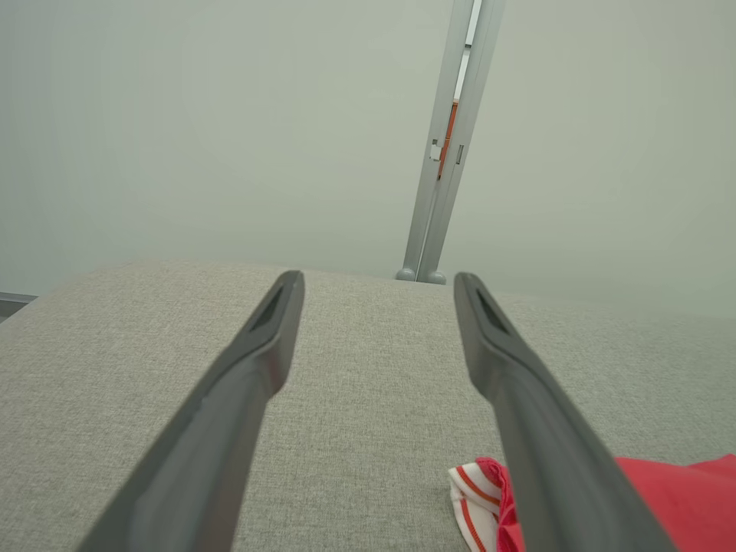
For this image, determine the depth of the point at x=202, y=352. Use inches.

12.0 in

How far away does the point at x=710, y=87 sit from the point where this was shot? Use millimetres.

637 mm

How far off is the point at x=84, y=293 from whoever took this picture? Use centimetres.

37.5 cm

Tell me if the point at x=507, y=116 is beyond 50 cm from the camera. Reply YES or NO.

YES

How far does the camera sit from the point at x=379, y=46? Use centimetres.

60.7 cm

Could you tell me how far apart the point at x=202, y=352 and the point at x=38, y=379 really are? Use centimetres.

11.3 cm

